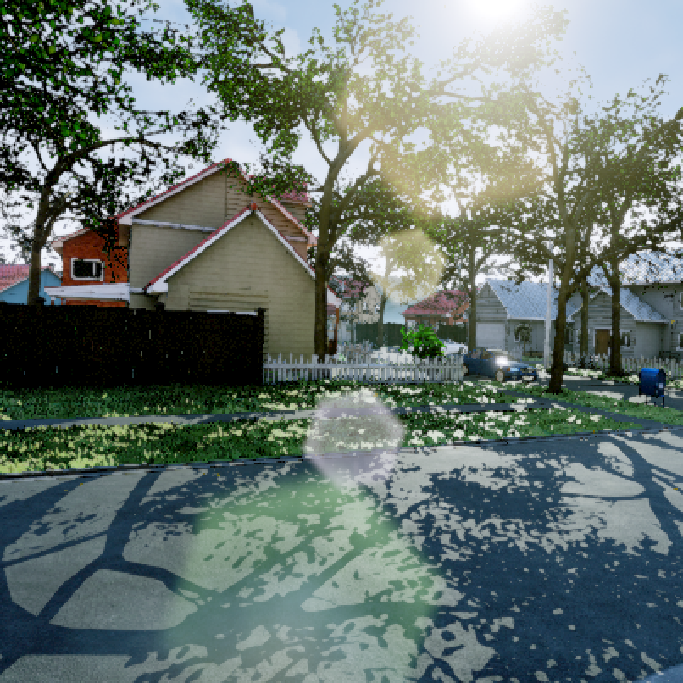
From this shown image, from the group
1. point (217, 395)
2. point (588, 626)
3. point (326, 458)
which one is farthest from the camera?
point (217, 395)

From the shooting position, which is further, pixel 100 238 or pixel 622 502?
pixel 100 238

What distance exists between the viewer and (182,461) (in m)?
9.32

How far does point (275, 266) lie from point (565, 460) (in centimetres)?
1474

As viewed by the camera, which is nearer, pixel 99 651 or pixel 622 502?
pixel 99 651

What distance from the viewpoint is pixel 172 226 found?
82.4ft

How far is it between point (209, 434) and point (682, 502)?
821cm

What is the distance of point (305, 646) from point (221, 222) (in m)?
23.9

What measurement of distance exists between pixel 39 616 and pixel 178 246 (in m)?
22.4

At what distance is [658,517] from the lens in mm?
6845

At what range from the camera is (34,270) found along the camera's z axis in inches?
1391

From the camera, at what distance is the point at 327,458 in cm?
979

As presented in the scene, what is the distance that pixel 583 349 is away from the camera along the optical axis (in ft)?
121

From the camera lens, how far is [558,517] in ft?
22.3

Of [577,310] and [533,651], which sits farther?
[577,310]

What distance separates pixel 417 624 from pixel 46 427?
9.33m

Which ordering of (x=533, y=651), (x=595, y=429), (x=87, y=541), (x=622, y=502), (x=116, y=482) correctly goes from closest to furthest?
1. (x=533, y=651)
2. (x=87, y=541)
3. (x=622, y=502)
4. (x=116, y=482)
5. (x=595, y=429)

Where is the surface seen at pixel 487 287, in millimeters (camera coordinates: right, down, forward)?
(13076, -4806, 47193)

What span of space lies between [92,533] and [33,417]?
6968mm

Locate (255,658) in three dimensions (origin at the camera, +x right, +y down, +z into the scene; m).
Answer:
(-0.60, 2.25, 3.91)

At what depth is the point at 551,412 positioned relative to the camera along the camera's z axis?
14809 mm

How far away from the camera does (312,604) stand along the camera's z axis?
4652mm

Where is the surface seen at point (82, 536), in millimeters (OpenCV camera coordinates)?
(-2749, 2091, 6069)
